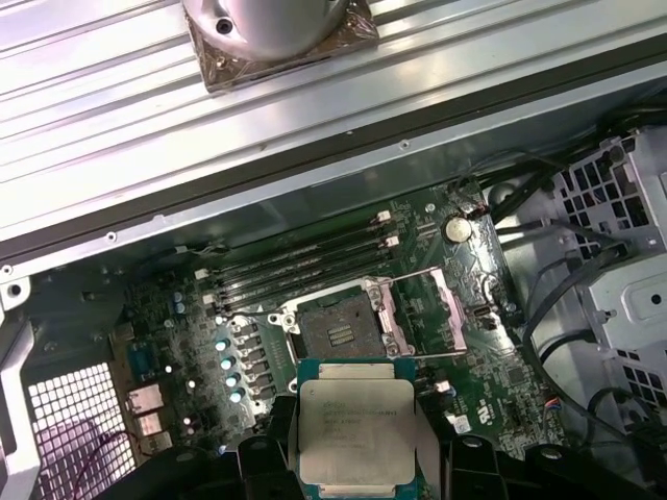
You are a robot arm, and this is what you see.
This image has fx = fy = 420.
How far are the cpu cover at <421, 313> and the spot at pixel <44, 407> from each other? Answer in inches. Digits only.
10.0
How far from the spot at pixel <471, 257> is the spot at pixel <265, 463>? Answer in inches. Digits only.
10.4
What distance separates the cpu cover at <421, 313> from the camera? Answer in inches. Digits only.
12.8
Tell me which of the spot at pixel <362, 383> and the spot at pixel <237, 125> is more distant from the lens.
spot at pixel <237, 125>
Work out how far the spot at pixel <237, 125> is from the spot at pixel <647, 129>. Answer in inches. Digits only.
11.9
